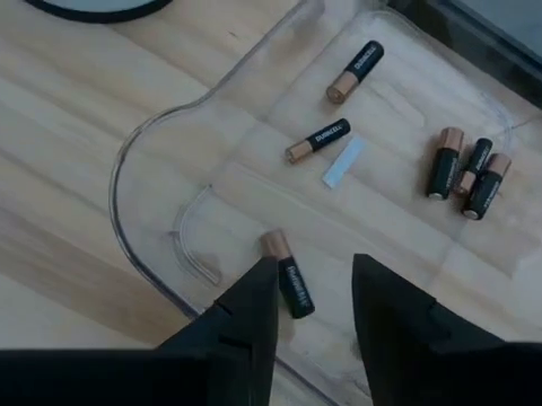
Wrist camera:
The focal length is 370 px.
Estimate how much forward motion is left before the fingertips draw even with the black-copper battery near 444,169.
137 millimetres
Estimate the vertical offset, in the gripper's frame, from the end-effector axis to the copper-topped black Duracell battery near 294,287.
down by 60 millimetres
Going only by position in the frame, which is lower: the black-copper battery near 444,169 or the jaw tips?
the jaw tips
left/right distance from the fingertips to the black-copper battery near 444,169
right by 102 millimetres
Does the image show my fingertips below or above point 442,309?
above
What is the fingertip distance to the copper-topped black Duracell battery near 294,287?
101 millimetres
